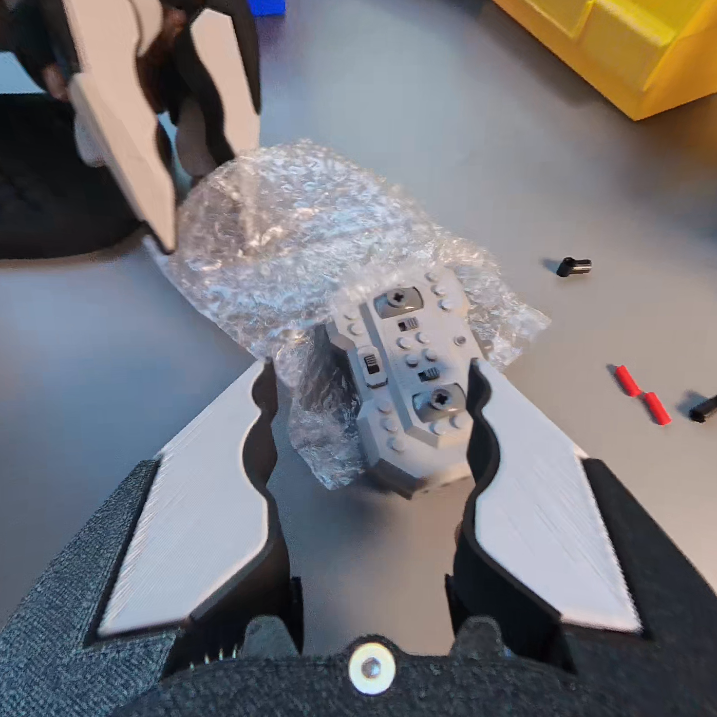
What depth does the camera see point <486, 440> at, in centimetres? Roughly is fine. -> It's 10 cm away.
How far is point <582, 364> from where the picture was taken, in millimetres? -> Somewhere near 200 mm.
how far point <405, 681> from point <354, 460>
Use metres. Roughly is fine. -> It comes to 0.12 m.
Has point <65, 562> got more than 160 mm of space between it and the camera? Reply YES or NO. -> NO
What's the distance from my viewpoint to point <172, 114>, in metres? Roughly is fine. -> Maybe 0.24 m.
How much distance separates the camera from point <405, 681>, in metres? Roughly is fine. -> Somewhere near 0.05 m.
